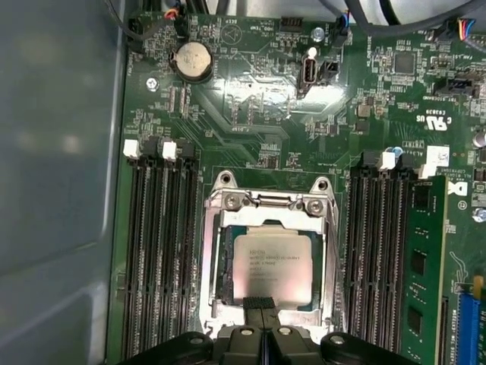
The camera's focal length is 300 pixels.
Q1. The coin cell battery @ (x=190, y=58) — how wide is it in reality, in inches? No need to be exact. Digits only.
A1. 1

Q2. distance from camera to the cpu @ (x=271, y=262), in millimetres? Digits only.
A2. 156

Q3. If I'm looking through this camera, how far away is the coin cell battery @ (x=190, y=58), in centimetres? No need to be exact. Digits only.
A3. 17

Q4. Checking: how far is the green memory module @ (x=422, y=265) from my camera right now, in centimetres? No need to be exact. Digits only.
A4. 15

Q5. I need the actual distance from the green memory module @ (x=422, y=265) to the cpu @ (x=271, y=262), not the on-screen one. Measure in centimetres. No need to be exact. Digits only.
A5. 8

